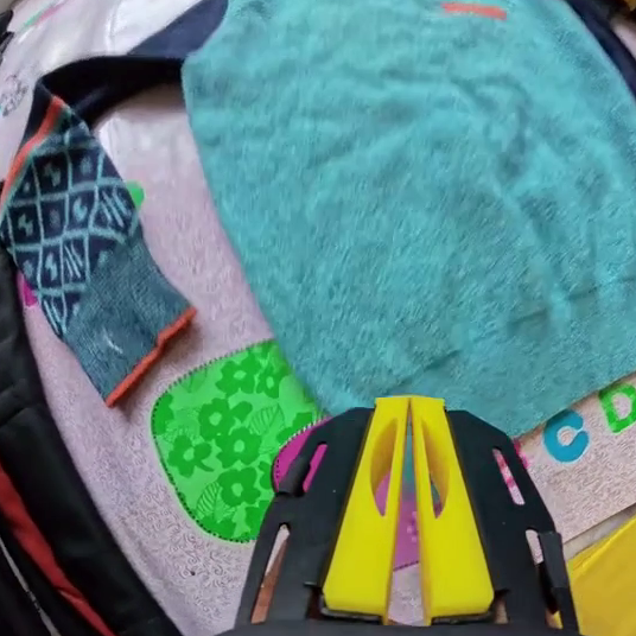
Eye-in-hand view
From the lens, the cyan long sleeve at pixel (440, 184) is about 27.1cm away.
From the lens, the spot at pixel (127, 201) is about 29.3cm away.
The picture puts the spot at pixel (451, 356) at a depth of 24.7cm.
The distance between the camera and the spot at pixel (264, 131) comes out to 29.4cm.
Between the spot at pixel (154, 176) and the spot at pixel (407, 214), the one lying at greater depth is the spot at pixel (154, 176).
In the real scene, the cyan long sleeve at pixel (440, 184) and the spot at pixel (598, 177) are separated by 19.5cm, point to point.
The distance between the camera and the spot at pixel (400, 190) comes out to 27.1cm.
